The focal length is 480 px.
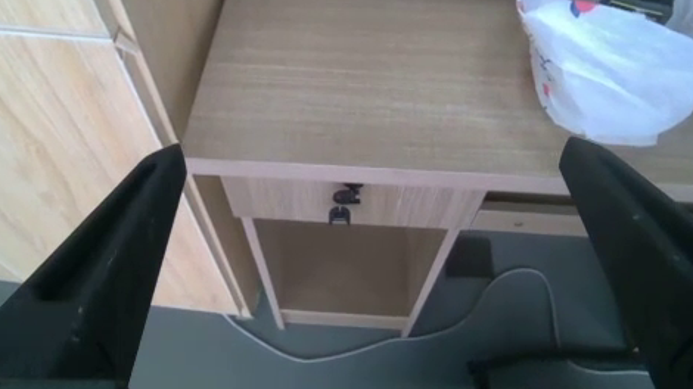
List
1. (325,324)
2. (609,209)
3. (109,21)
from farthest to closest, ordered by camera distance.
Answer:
1. (325,324)
2. (109,21)
3. (609,209)

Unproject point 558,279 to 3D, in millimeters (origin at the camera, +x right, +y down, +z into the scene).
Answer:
(500, 203, 1201)

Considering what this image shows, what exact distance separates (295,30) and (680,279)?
1.800 feet

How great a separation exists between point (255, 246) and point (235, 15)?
1.073 ft

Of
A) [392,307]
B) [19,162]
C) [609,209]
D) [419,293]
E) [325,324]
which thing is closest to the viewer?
[609,209]

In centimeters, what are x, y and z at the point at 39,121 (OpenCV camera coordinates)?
(-33.5, -7.9, 51.6)

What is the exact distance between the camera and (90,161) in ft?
1.879

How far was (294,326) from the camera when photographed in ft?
3.665

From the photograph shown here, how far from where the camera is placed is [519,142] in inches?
19.92

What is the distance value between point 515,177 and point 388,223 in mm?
169

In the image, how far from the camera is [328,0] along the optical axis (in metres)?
0.612

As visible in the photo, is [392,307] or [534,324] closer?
[392,307]

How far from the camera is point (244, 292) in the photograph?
98.0cm

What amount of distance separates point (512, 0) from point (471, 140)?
0.246m

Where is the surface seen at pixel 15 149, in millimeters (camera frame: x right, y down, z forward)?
(-398, -54, 569)

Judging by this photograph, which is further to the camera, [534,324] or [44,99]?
[534,324]

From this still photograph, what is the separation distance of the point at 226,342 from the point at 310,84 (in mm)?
751

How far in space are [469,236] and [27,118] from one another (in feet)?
3.324

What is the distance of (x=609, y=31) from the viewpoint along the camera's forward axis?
43.9 cm

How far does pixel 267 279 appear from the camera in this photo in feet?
2.743

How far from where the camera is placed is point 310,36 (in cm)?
57.7

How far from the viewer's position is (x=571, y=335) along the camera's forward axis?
1130 millimetres

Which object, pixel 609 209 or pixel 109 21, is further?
pixel 109 21
